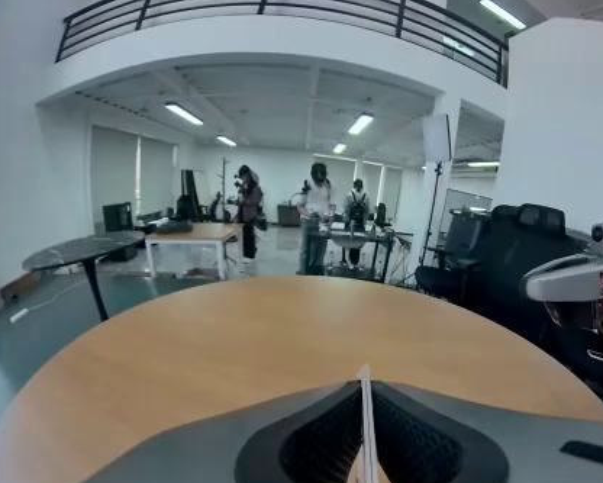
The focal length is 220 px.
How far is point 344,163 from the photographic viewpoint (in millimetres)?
5084

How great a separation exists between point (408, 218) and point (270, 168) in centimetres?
354.6

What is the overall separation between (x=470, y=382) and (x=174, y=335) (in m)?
0.498

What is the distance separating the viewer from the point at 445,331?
351mm

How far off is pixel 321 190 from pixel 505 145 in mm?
2171

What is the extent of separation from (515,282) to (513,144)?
1.803 metres

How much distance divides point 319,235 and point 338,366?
204.7 centimetres

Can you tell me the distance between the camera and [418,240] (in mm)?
2157

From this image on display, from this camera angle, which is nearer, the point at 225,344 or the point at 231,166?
the point at 225,344

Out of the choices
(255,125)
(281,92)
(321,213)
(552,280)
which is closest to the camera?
(552,280)

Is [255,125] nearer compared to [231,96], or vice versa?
[231,96]

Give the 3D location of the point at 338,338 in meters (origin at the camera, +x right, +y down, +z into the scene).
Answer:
(0.059, 0.169, 0.354)

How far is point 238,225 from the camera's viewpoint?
10.650ft

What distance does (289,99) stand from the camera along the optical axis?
3281mm

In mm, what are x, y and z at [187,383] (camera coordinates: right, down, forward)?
(-165, 182, 258)

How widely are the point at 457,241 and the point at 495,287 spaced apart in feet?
2.268

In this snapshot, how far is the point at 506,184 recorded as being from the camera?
1.713 meters

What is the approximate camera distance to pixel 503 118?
5.649 feet

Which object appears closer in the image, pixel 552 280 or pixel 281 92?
pixel 552 280

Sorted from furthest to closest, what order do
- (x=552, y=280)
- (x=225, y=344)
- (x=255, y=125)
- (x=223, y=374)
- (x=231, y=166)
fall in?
(x=231, y=166), (x=255, y=125), (x=225, y=344), (x=223, y=374), (x=552, y=280)

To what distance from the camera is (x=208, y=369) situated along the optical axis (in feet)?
0.940

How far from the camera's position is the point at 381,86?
7.898 feet

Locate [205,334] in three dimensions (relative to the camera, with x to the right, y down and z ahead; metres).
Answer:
(-0.176, 0.155, 0.367)
